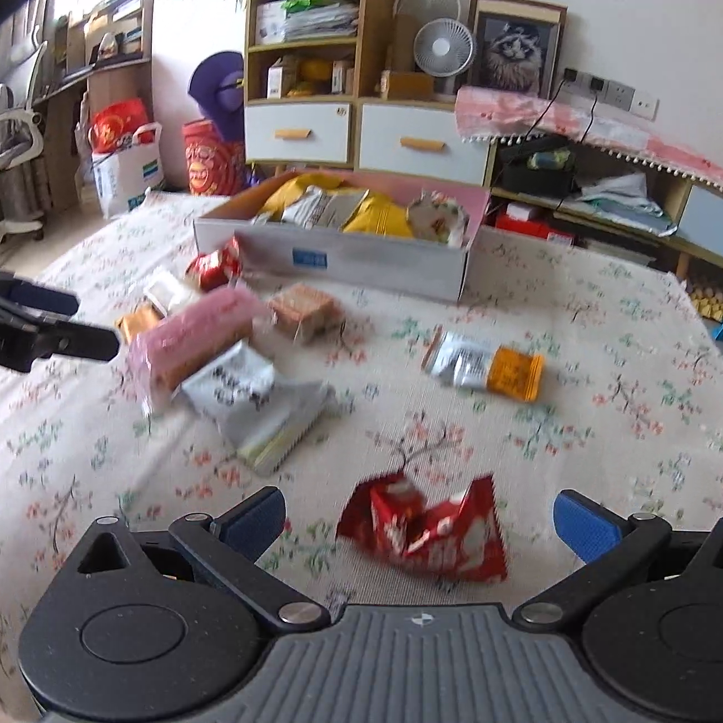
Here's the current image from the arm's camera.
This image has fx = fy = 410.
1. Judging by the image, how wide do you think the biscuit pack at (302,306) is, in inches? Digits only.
1.6
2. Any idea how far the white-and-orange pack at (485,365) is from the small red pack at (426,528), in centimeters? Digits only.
12.7
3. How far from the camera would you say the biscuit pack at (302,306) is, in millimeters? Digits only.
258
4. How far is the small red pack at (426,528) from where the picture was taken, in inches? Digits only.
5.8
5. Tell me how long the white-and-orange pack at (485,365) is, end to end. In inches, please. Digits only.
3.0
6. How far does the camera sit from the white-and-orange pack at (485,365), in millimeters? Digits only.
249
